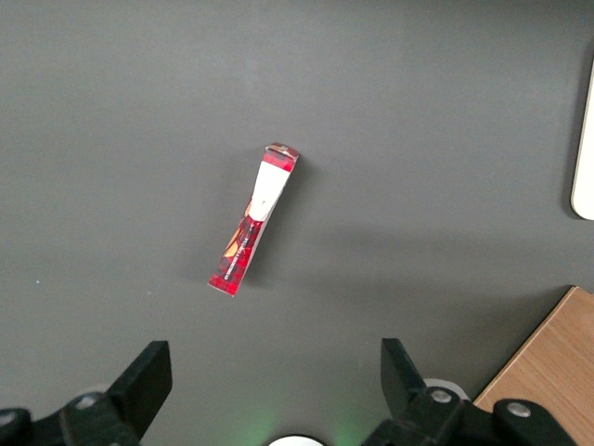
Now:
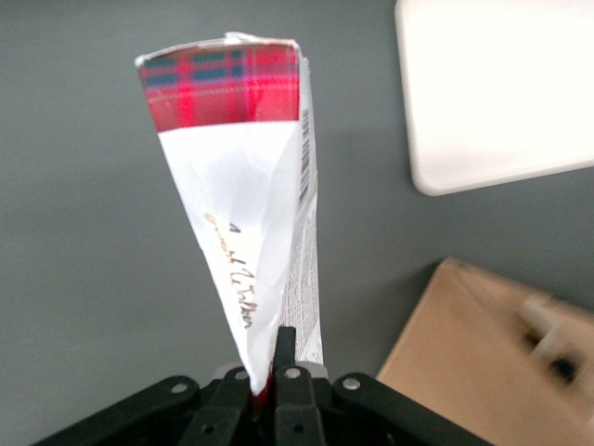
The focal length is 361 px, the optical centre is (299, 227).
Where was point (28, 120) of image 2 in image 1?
[235, 84]
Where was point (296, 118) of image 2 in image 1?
moved
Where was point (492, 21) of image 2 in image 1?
out of view
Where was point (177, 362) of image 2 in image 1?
[289, 341]
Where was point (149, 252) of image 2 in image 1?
[301, 227]
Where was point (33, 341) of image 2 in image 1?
[158, 292]
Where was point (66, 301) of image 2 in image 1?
[204, 259]
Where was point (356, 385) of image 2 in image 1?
on the gripper
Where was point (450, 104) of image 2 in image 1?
out of view
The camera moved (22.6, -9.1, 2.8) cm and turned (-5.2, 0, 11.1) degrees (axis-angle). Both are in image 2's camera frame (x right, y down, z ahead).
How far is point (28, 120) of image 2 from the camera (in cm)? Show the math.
Same point in image 1: (235, 84)
Lens distortion: small
Corrected for the turn = (235, 84) rotated by (5.2, 0, -11.1) degrees = (202, 61)
Shift in x = 202 − 28 = 174 px
Pixels from centre = 202 − 299 = -97 px
Depth = (focal length × move right − pixels from centre × move ahead) ÷ shift = (361 × 22.6 − (-97) × 2.8) ÷ 174 = (8158.6 − (-271.6)) ÷ 174 = 8430.2 ÷ 174 = 48.4 cm
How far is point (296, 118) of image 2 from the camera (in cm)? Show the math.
Same point in image 1: it moved, so can't triangulate
Estimated depth ≈ 10.2 cm
